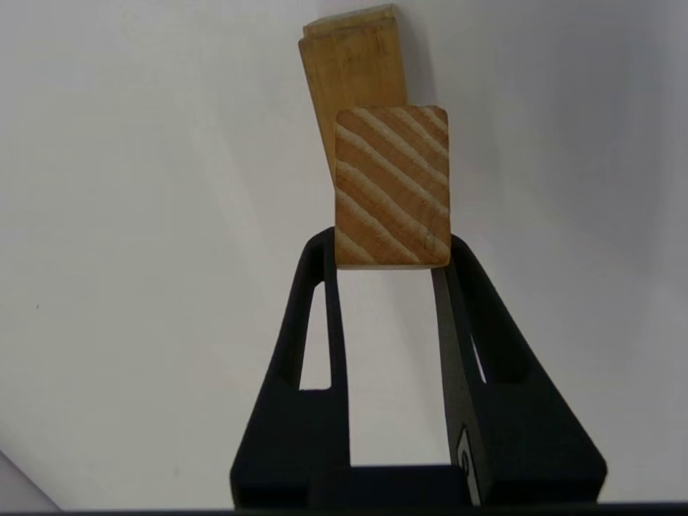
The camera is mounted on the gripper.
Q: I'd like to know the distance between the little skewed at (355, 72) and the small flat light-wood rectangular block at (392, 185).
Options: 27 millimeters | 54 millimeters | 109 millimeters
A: 54 millimeters
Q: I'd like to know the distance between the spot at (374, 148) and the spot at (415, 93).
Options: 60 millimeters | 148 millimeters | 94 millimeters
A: 94 millimeters
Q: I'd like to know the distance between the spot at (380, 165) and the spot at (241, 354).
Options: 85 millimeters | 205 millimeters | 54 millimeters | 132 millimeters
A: 205 millimeters
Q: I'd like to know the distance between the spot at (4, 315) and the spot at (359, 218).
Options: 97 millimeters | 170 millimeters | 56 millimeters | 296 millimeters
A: 296 millimeters
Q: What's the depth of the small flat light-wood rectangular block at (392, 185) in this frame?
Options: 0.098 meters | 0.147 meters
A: 0.098 meters
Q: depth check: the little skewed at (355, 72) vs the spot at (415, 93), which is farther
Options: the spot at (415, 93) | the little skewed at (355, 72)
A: the spot at (415, 93)
